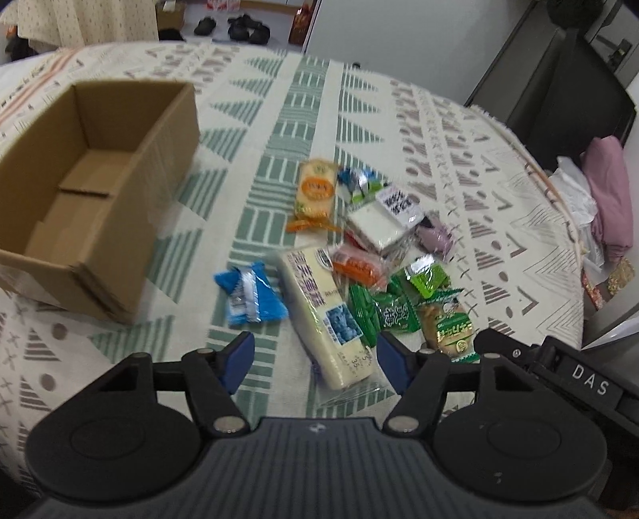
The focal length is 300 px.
range to point column 143, row 126:
23.5 centimetres
range to point column 338, row 367:
19.1 centimetres
range to point column 474, row 103:
123.6 centimetres
